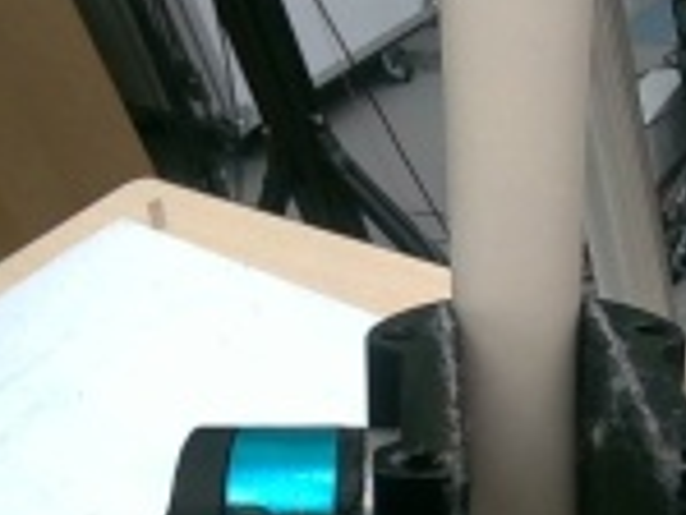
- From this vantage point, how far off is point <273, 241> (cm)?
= 75
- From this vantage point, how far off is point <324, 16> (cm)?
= 242
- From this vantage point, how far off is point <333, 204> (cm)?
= 174
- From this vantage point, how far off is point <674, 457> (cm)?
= 7
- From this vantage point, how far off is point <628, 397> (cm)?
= 8
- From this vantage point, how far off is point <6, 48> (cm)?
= 207
